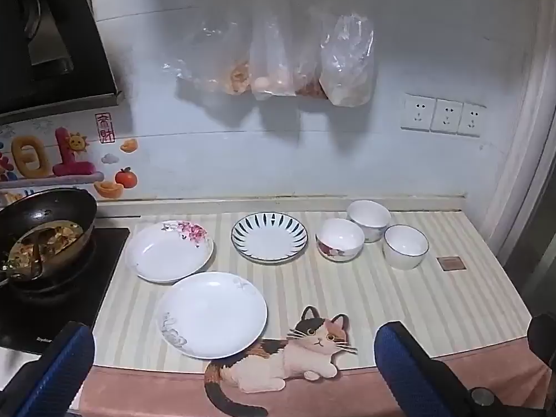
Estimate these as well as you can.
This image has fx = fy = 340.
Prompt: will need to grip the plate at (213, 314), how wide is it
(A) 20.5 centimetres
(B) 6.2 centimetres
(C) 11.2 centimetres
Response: A

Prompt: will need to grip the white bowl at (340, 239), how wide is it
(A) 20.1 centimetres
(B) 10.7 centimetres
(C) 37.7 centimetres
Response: B

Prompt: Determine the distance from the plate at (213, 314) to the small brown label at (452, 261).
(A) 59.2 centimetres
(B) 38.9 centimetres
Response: A

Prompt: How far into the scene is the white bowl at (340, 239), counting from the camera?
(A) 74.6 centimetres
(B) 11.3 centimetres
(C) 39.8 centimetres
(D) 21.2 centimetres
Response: A

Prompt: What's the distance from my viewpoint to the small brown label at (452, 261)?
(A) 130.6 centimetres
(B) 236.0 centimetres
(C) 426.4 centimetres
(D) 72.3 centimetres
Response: D

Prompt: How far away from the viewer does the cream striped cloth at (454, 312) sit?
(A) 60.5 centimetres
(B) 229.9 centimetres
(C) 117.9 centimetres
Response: A

